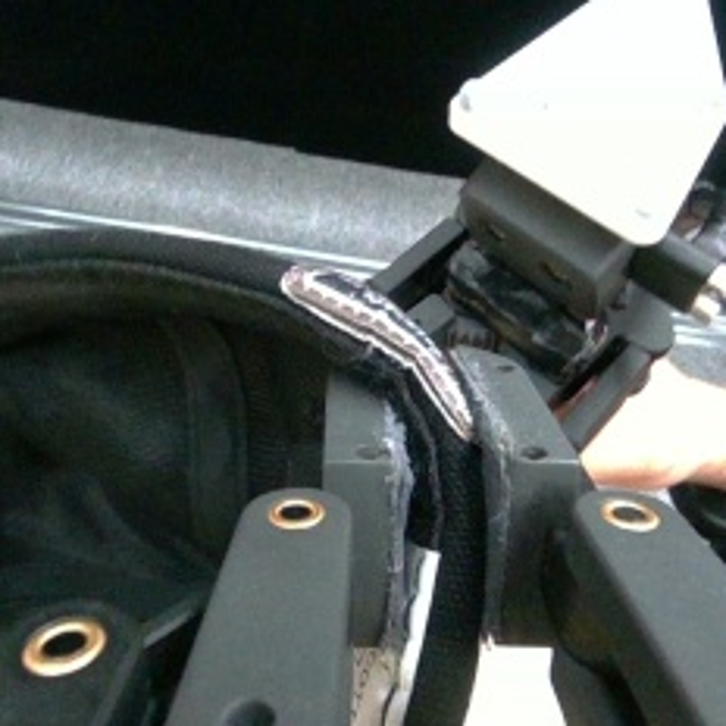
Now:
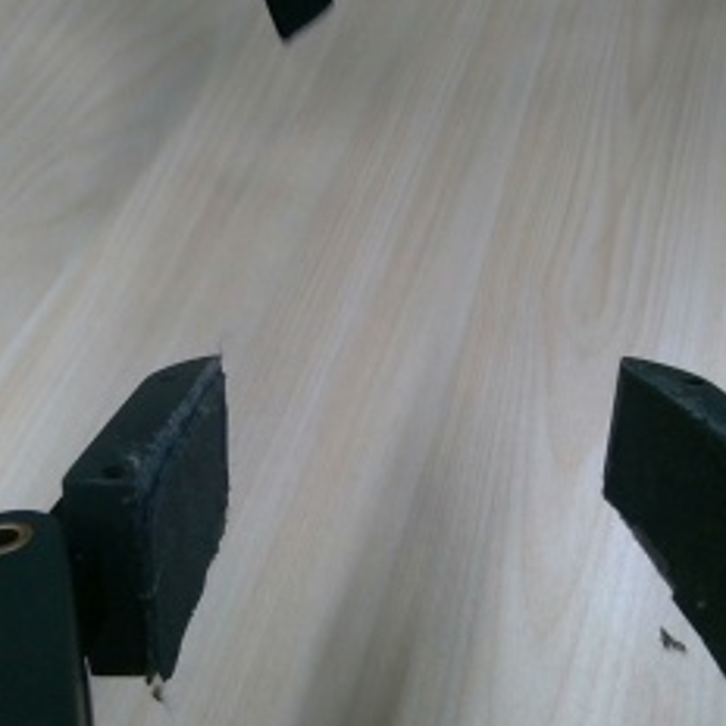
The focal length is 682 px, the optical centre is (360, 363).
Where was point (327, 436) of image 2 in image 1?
out of view
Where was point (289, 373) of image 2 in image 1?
out of view
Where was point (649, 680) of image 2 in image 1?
out of view
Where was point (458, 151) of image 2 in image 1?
out of view
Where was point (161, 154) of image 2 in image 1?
out of view
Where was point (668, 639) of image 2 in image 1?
out of view
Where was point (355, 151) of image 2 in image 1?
out of view
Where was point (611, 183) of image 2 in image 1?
out of view
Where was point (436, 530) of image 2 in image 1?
out of view
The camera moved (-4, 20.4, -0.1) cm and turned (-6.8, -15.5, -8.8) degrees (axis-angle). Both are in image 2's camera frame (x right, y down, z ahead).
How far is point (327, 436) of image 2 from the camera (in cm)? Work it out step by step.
Same point in image 1: out of view, so can't triangulate
Depth by eye ≈ 18.7 cm
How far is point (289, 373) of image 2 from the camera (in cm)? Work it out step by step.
Same point in image 1: out of view, so can't triangulate
Depth by eye ≈ 19.6 cm
